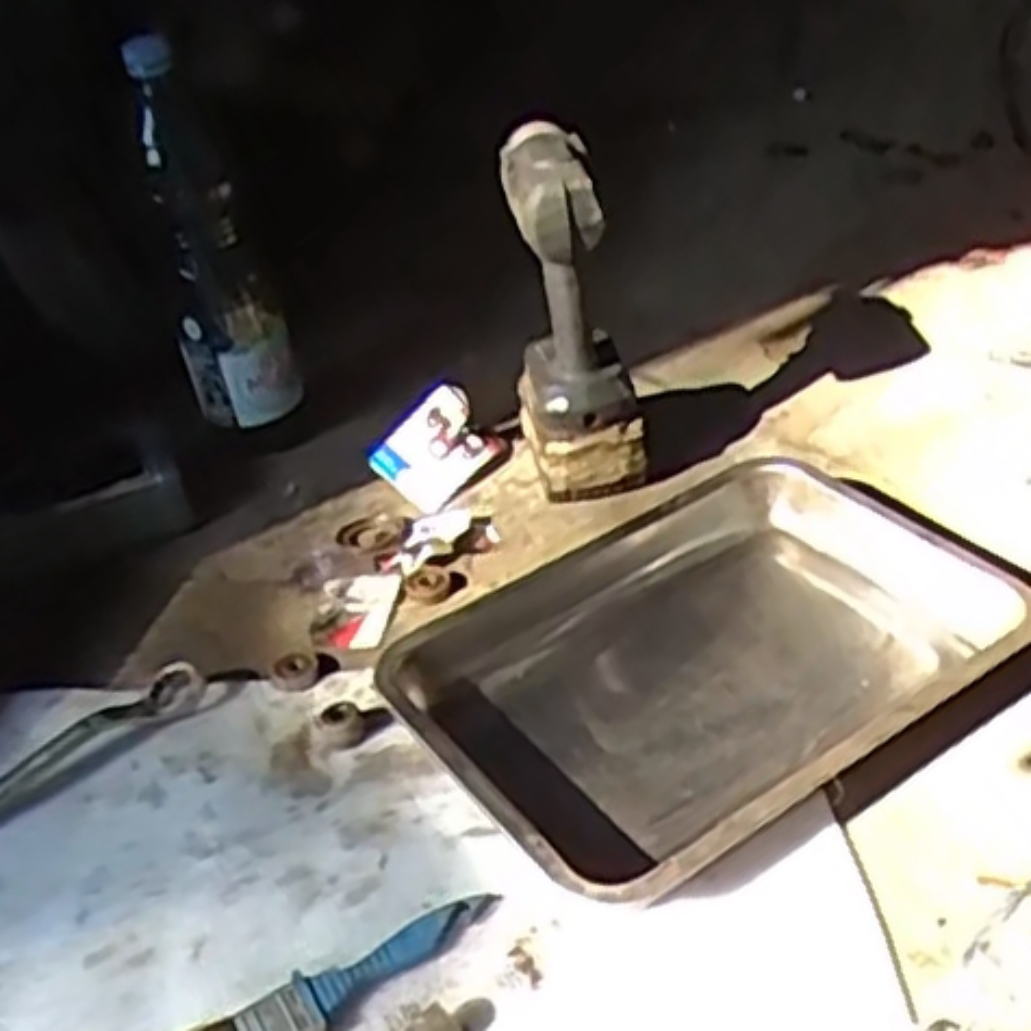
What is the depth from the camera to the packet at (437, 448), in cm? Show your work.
Edge pixels: (377, 475), (464, 389)
Actual span parallel to the image plane ≈ 9.8 cm
Apparent span = sqrt((464 - 377)^2 + (475 - 389)^2) = 122 px
Focal length ≈ 1300 px
Depth = focal length * actual span / apparent span = 1300 * 9.8 / 122 = 104.4 cm
